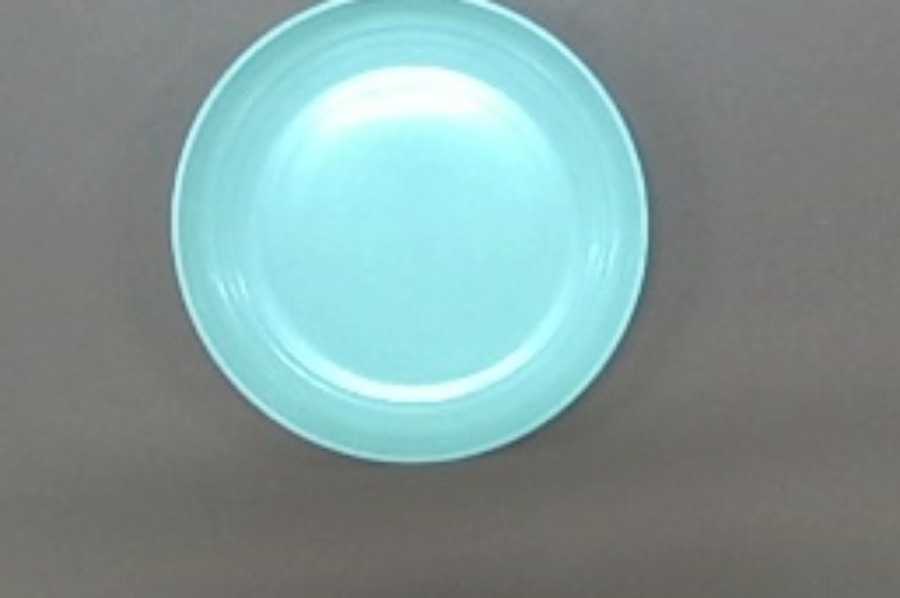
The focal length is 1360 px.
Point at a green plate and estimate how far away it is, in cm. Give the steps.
Position in the image: (411, 197)
Edges: (173, 225), (646, 225)
Size in the image = 646 - 173 = 473 px
Actual size ≈ 19.6 cm
Distance from the camera = focal length × actual size / size in the image = 1360 × 19.6 / 473 = 56.4 cm
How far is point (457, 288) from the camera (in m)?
0.584
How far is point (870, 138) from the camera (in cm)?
58.5
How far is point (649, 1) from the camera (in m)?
0.576
